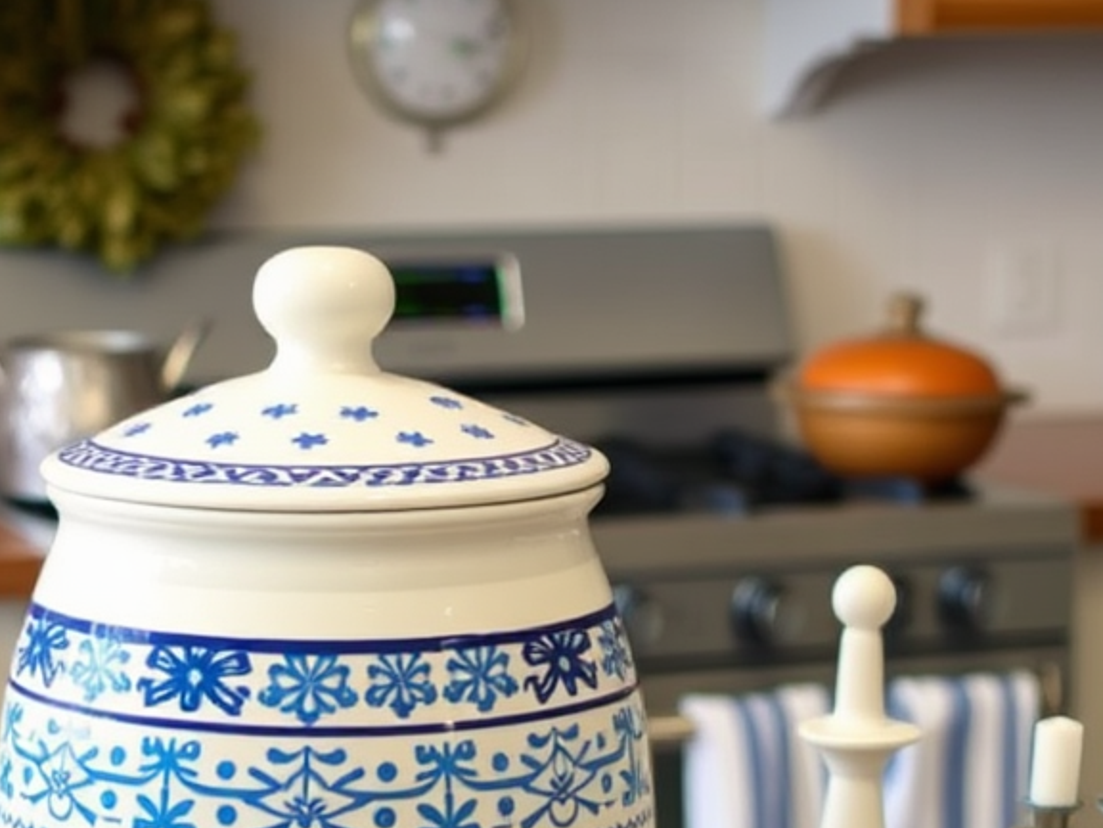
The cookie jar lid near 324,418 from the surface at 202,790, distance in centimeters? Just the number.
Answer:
11
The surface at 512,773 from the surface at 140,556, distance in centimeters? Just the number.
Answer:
12
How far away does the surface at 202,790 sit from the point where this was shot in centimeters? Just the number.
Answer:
131
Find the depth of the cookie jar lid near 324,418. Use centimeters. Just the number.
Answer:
133
